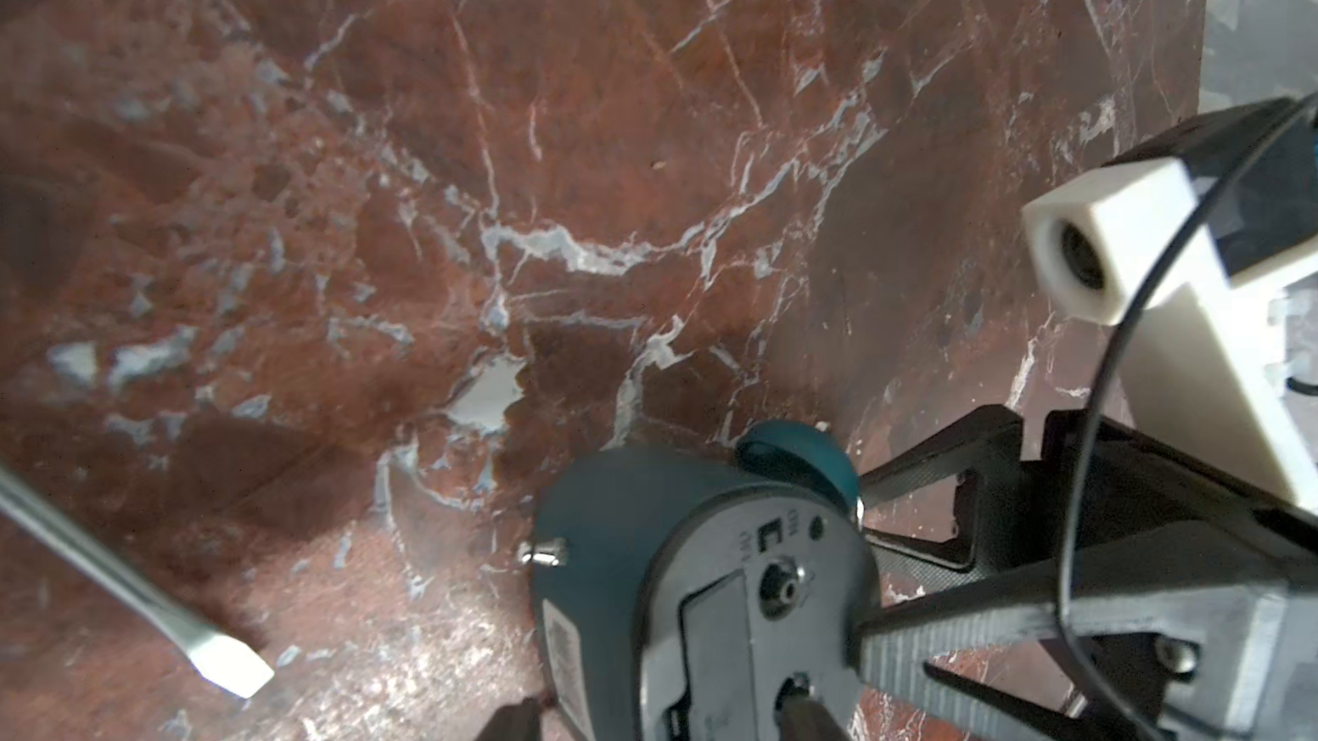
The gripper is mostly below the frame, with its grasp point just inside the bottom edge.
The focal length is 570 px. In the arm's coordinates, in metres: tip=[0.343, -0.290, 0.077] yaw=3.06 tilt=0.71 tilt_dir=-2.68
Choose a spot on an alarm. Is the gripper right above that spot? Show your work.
Alarm: pixel (607, 538)
Going straight down, the gripper lands at: (587, 665)
Error right in the image ~ 0.009 m
Error up in the image ~ 0.021 m
Image right, in the arm's axes = (cos(yaw), sin(yaw)) = (cos(3.06), sin(3.06)) = (-0.997, 0.082)
Image up, in the arm's axes = (-sin(yaw), cos(yaw)) = (-0.082, -0.997)
Move = error right * image right + error up * image up = 0.009 * (-0.997, 0.082) + 0.021 * (-0.082, -0.997) = (-0.011, -0.020) m
Goal = tip + move = (0.343, -0.290) + (-0.011, -0.020) = (0.332, -0.310) m
Length of the move = sqrt((-0.011)**2 + (-0.020)**2) = 0.023 m
Lined up (within 0.02 m)? 0.023 >= 0.02, so no
